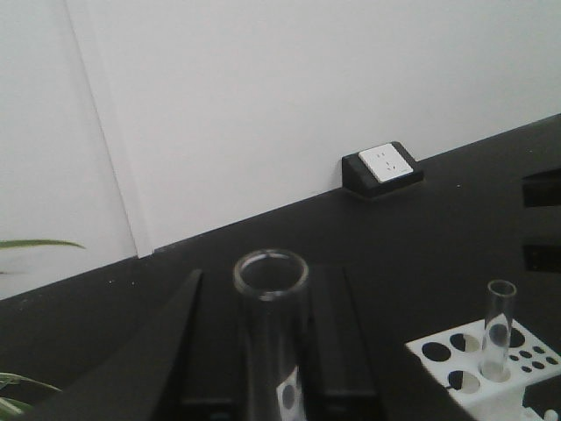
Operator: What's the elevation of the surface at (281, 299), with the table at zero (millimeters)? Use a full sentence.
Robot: Measured up from the table, the surface at (281, 299) is at 324 mm.
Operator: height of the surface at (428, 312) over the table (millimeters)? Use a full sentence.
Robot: Measured up from the table, the surface at (428, 312) is at 0 mm.
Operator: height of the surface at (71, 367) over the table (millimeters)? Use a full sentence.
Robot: The surface at (71, 367) is 0 mm above the table.
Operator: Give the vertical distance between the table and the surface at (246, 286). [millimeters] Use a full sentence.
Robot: Measured up from the table, the surface at (246, 286) is at 326 mm.
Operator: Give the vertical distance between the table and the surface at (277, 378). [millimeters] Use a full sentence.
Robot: Relative to the table, the height of the surface at (277, 378) is 306 mm.
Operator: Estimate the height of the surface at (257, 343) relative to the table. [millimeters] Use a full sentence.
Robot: The surface at (257, 343) is 315 mm above the table.
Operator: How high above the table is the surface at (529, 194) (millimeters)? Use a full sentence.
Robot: The surface at (529, 194) is 238 mm above the table.
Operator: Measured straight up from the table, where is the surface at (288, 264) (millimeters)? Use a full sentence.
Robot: The surface at (288, 264) is 326 mm above the table.
